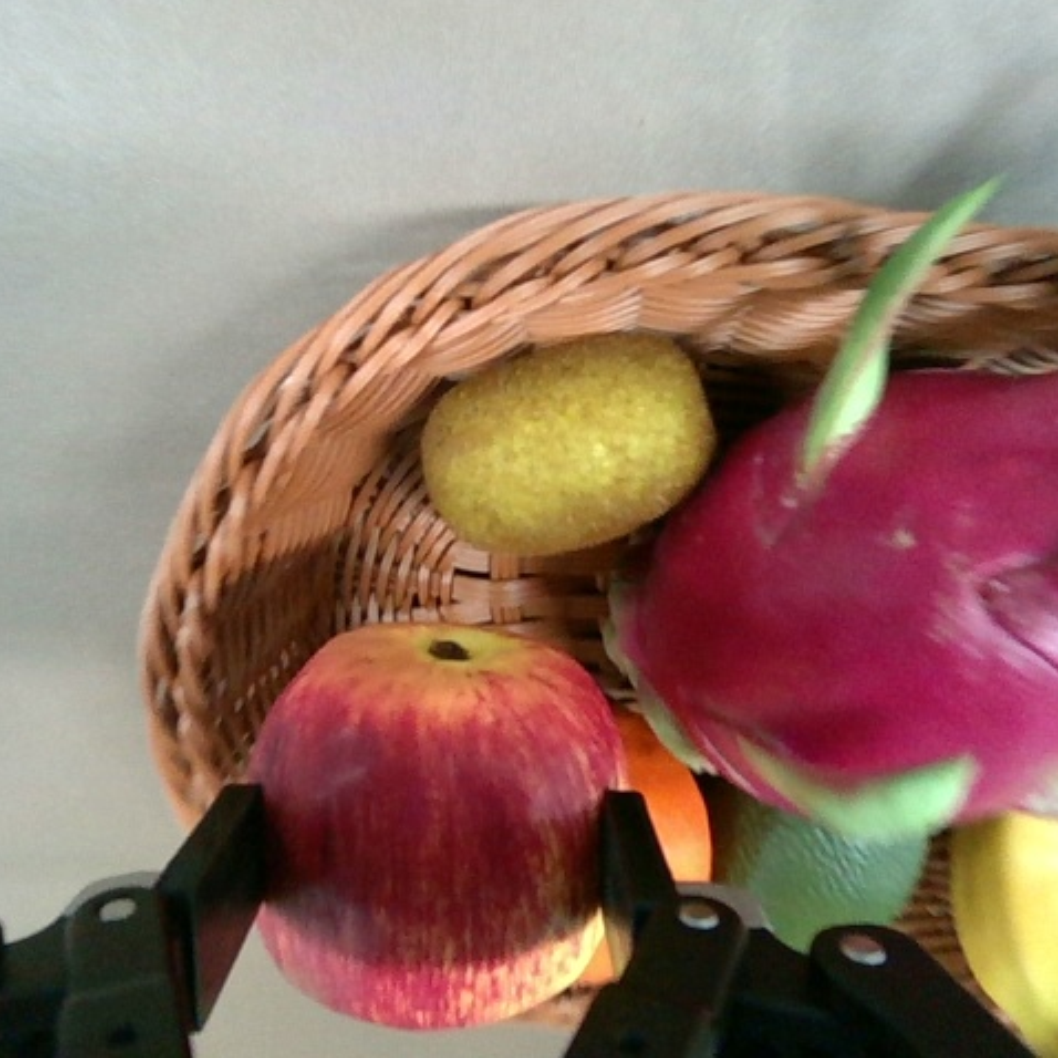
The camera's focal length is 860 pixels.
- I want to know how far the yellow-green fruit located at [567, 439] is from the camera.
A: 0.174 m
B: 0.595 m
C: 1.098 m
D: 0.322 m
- A: 0.174 m
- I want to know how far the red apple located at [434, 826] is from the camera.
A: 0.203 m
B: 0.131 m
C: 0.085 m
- B: 0.131 m
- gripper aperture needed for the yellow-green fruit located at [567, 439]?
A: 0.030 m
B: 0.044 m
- B: 0.044 m
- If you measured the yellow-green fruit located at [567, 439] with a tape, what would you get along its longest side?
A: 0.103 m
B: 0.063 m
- B: 0.063 m
